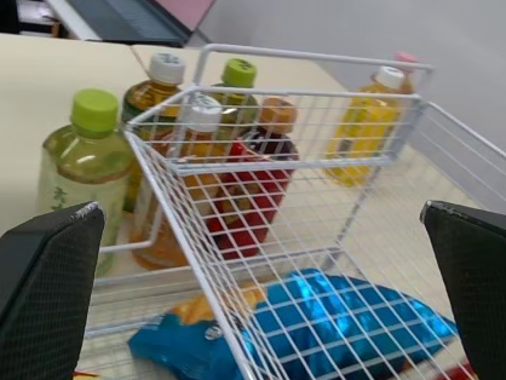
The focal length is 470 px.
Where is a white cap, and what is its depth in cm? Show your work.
Position in the image: (165, 68)
Opposite edges: (149, 68), (184, 68)
Size in pixels = 184 - 149 = 35 px
True size ≈ 2.9 cm
Distance = focal length * true size / size in pixels = 470 * 2.9 / 35 = 38.9 cm
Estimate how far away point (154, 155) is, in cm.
25.9
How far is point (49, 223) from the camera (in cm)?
7.5
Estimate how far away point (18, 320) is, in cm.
6.0
